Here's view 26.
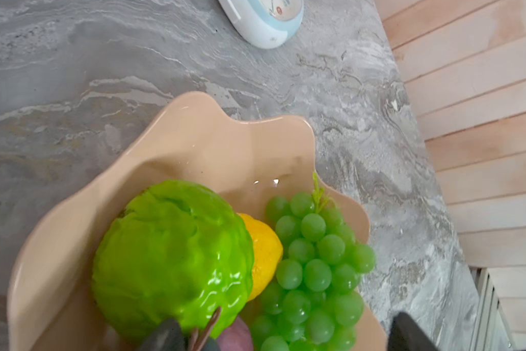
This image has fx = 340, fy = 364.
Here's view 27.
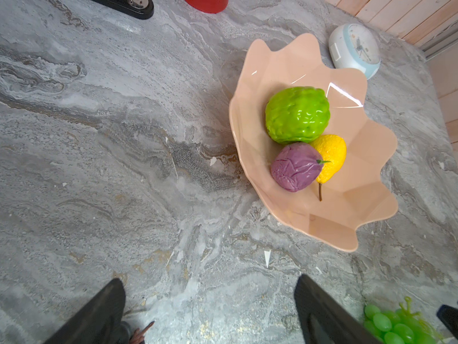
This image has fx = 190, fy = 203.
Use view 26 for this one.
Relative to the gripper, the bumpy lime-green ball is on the left.
